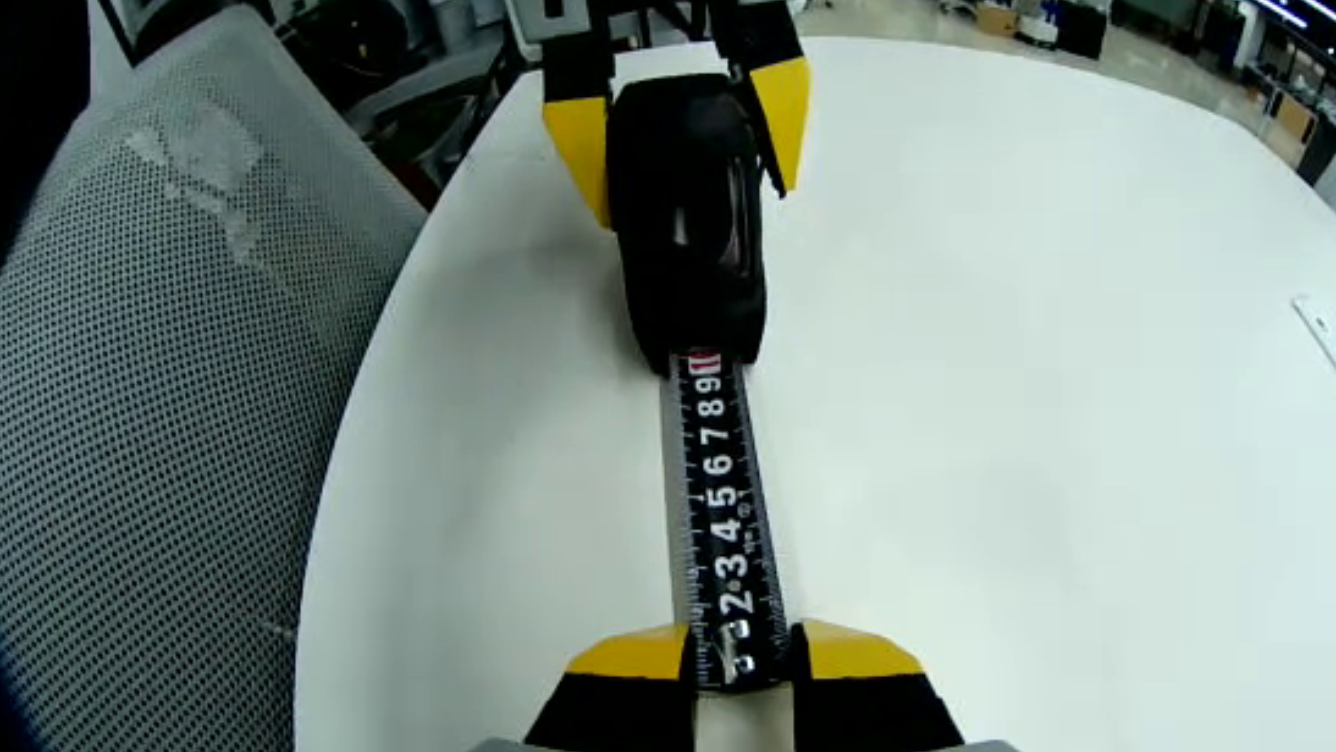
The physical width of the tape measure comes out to 2.3 cm.
